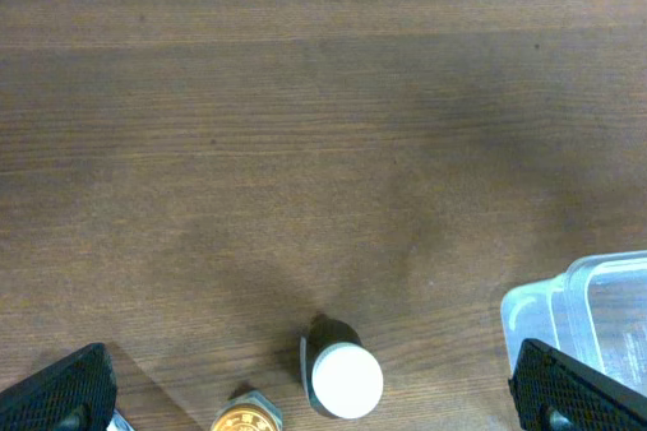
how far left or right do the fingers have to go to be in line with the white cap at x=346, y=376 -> right 14 mm
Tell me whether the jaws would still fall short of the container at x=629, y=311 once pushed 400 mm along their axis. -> no
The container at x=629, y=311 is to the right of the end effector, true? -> yes
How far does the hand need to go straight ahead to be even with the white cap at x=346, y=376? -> 61 mm
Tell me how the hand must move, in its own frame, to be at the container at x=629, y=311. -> right 237 mm, down 128 mm, forward 178 mm
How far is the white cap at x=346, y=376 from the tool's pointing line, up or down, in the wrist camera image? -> down 69 mm
